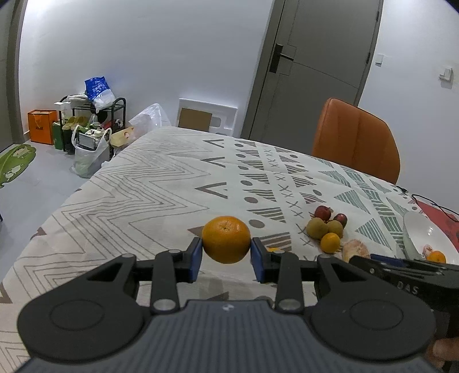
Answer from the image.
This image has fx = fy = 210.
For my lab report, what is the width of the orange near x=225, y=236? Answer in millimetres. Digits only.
33
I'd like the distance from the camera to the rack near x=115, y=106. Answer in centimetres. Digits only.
148.2
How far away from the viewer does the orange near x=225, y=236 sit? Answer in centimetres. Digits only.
14.0
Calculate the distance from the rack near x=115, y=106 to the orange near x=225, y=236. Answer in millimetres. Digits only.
1782
